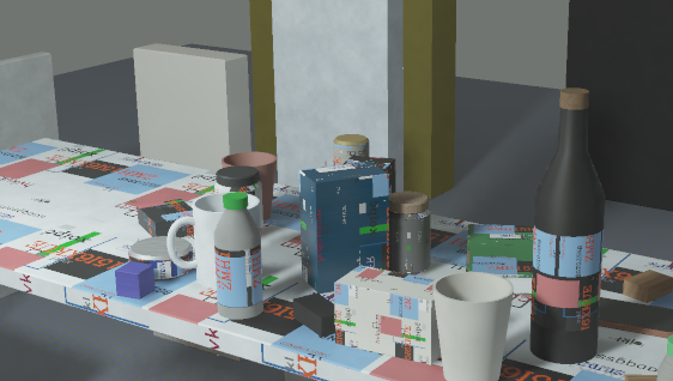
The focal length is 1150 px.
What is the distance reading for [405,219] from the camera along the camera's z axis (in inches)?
58.81

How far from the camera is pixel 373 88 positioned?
8.371 feet

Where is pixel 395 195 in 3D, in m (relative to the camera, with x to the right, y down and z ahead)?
(0.079, 0.007, 1.524)

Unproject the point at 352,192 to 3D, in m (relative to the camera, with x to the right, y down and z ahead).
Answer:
(0.020, 0.002, 1.446)

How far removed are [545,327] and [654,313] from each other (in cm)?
18.6

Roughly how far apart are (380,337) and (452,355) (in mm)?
111

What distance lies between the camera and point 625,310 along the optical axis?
4.522 ft

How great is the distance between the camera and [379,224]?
1.47 meters

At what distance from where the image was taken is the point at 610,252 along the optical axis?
1590mm

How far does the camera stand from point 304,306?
1373mm

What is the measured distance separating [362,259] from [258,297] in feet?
0.50

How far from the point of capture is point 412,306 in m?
1.26

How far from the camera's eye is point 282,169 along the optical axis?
276.7 cm

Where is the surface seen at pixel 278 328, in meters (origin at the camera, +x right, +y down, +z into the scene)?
(-0.069, 0.165, 1.371)

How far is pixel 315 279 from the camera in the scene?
147.2 cm
